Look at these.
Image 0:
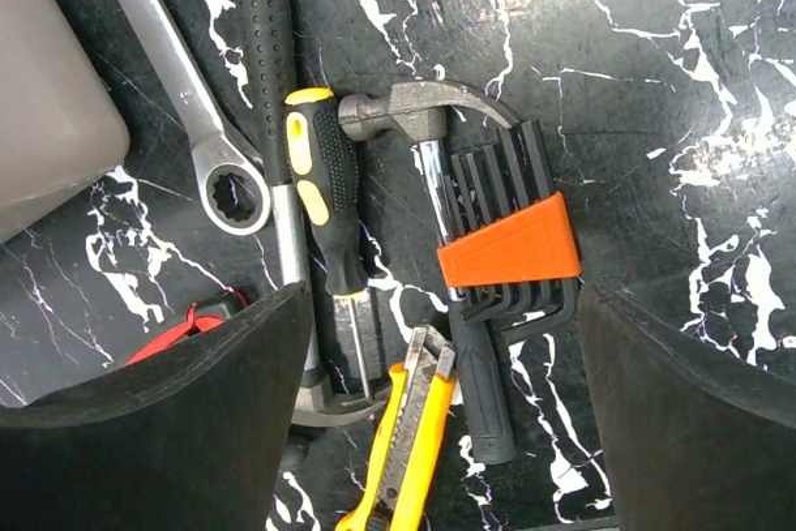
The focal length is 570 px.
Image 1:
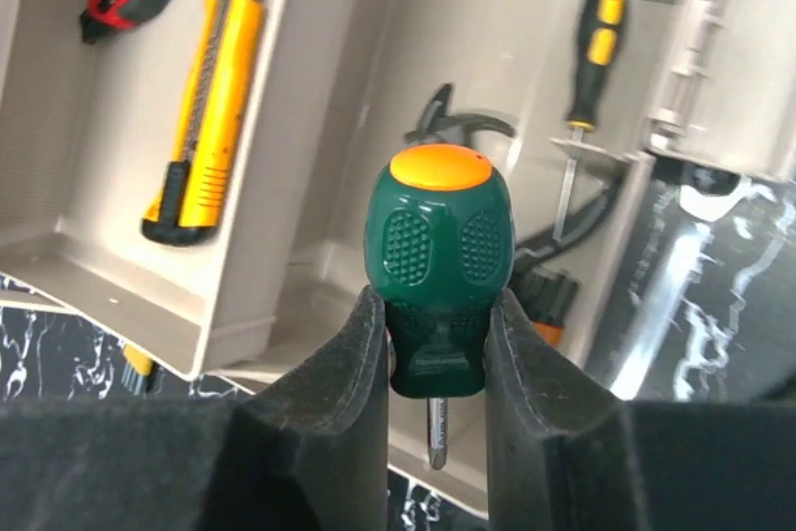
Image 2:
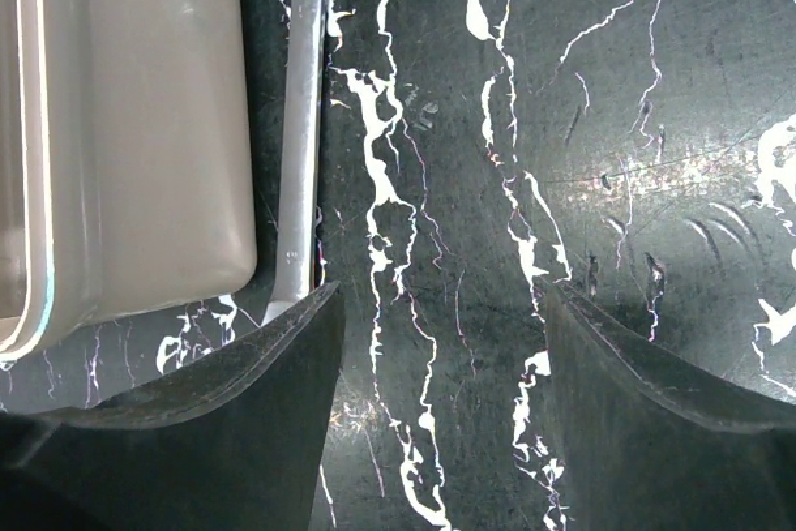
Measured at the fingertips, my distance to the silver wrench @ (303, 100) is 14.4cm.
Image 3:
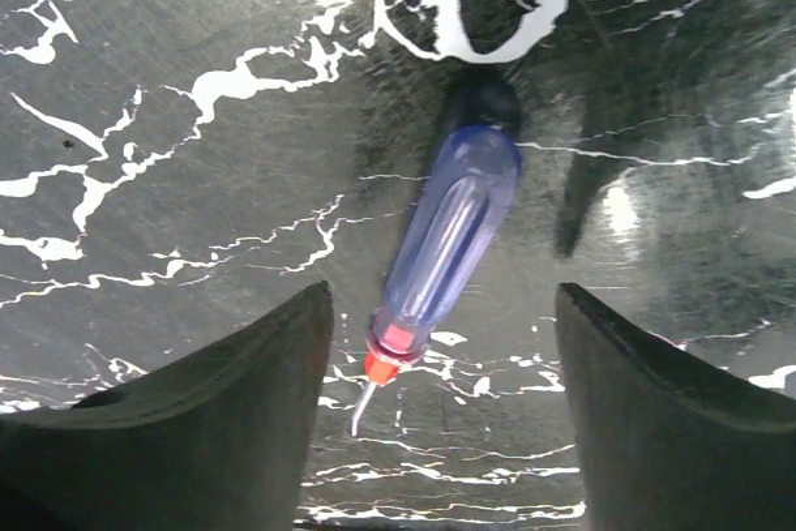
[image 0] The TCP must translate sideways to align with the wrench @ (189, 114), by 10.7cm left.
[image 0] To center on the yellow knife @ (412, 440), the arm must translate left.
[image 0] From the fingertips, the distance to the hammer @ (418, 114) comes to 7.9cm.
